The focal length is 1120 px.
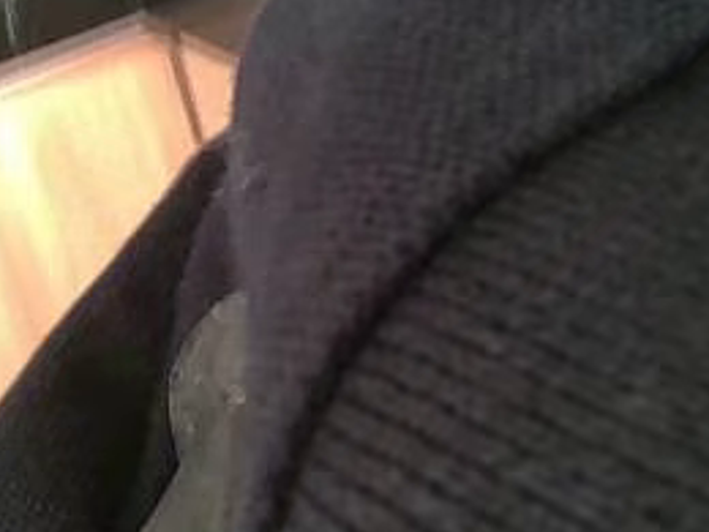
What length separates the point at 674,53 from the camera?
5.9 centimetres

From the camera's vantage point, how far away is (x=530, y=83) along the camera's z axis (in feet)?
0.195

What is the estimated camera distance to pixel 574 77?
59mm

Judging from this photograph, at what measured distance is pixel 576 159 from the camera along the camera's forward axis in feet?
0.196

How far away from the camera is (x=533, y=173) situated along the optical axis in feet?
0.196
